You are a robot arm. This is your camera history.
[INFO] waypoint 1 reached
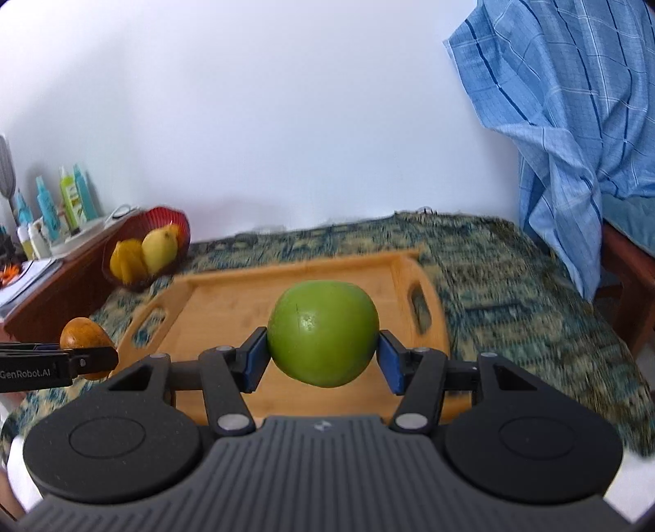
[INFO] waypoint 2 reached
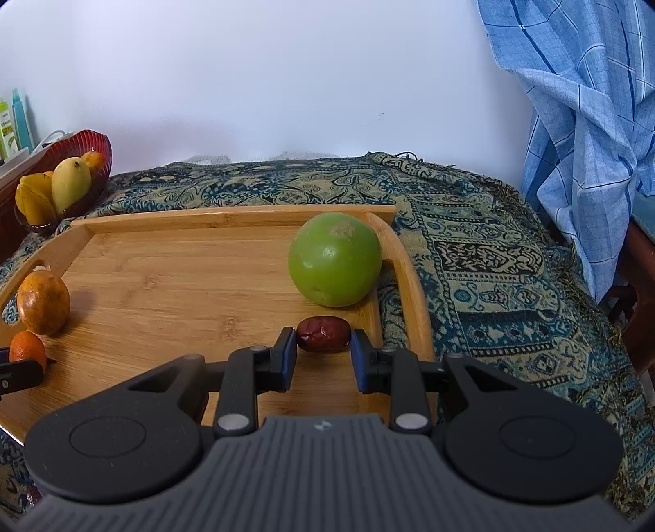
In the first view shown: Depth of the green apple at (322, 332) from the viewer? Along the camera's viewing axis, the green apple at (322, 332) is 11.6 centimetres out.
